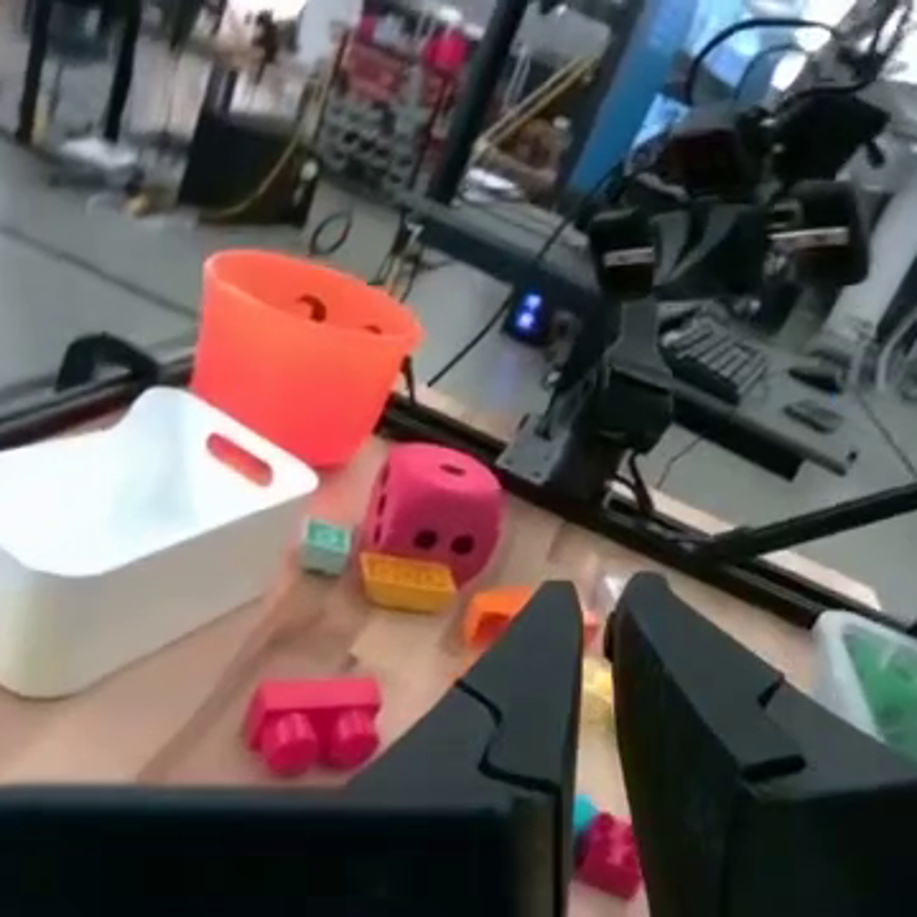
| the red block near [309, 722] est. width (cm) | 3.9 |
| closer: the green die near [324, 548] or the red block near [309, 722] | red block |
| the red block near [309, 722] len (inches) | 2.5 |
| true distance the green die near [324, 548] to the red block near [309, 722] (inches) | 6.6 |
